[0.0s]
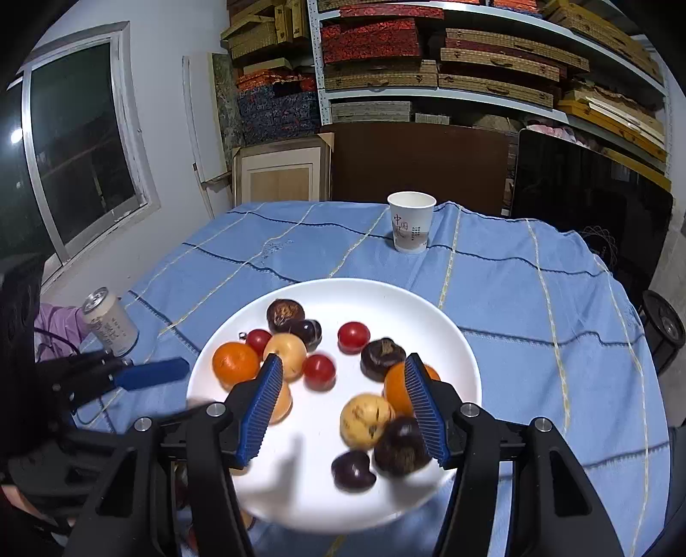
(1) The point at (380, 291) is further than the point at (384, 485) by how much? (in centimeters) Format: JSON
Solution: {"value_cm": 13.8}
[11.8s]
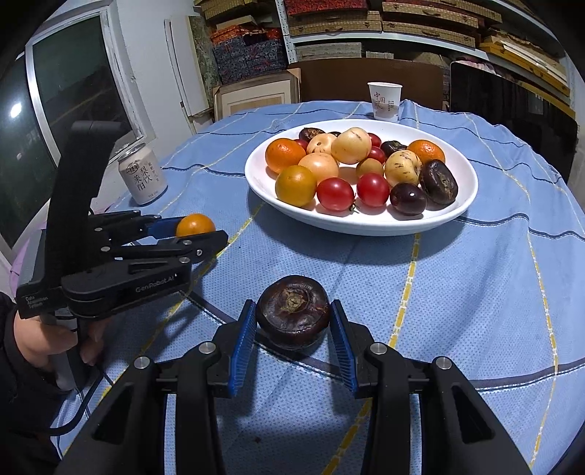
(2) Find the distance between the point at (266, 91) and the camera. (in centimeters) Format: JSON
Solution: {"value_cm": 113.3}
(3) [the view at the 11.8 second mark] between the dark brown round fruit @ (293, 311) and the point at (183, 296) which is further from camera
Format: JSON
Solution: {"value": "point at (183, 296)"}
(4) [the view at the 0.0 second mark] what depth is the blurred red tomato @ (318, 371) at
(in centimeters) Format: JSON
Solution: {"value_cm": 21.0}
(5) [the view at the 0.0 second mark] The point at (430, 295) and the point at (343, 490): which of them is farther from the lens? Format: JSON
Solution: {"value": "point at (430, 295)"}
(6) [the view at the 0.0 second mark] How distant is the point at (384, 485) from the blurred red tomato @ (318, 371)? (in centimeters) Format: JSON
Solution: {"value_cm": 10.7}
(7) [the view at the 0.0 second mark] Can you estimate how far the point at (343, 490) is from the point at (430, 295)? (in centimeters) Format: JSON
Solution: {"value_cm": 24.8}
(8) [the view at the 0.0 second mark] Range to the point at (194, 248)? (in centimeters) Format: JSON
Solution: {"value_cm": 47.5}
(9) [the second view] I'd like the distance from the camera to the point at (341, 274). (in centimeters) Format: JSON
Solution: {"value_cm": 16.2}
